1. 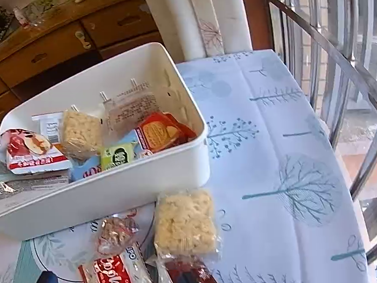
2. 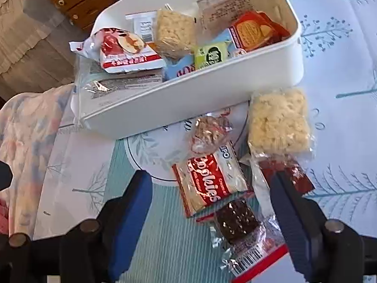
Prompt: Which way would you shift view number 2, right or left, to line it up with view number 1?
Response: left

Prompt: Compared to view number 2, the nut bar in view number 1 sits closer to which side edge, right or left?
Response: left

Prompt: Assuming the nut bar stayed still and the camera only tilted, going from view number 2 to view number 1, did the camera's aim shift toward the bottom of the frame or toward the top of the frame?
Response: toward the top of the frame

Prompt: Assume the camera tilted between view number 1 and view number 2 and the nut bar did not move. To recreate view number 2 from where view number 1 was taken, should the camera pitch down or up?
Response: down

